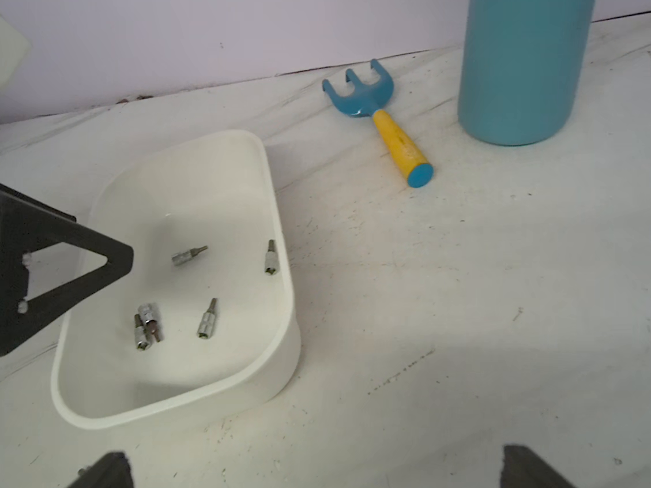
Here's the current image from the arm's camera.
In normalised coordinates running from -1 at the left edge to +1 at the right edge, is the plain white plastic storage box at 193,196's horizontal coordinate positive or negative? negative
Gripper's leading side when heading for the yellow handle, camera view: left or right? right
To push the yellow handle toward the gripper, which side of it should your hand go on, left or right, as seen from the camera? right
